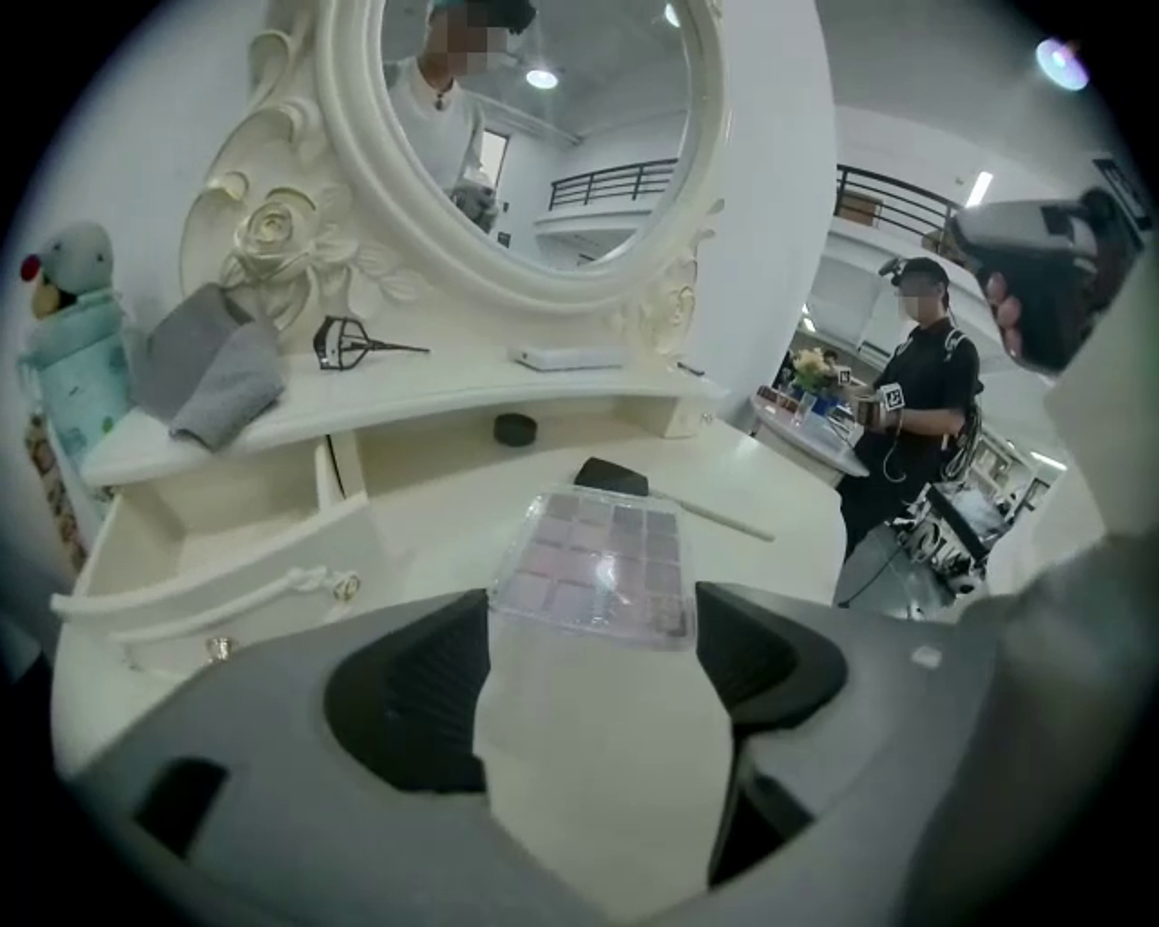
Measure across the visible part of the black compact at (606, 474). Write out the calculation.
Real size ≈ 6.8 cm
Edge pixels: (580, 470), (647, 482)
Apparent size = √((647 - 580)² + (482 - 470)²) = 68 px
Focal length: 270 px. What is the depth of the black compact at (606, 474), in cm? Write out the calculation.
Distance = focal length × real size / apparent size = 270 × 6.8 / 68 = 27.0 cm
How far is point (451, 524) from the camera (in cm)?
19.0
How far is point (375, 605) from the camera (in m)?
0.12
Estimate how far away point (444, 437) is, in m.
0.28
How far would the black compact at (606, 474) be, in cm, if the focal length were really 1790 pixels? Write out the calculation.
Distance = focal length × real size / apparent size = 1790 × 6.8 / 68 = 179.0 cm
